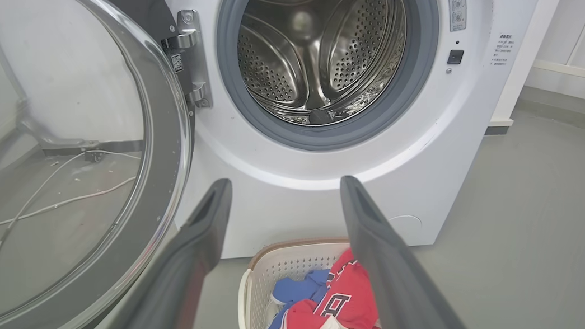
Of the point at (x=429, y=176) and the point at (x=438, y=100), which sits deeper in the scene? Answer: The point at (x=429, y=176).
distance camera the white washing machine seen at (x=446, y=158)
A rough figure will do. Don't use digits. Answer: Five hundred twenty-four millimetres.
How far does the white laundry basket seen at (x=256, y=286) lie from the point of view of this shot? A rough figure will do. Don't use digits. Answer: Four hundred ninety-eight millimetres.
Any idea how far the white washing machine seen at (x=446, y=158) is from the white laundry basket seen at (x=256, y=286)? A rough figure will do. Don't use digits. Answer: Four hundred thirty-four millimetres.
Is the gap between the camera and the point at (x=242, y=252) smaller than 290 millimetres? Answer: No.
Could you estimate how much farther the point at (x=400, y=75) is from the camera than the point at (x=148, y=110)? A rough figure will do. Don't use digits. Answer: One hundred sixty-eight millimetres.
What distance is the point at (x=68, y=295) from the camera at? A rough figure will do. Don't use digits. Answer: Two hundred sixty-nine millimetres.
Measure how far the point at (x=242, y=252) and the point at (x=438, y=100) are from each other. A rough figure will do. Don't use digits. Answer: Five hundred eighteen millimetres.
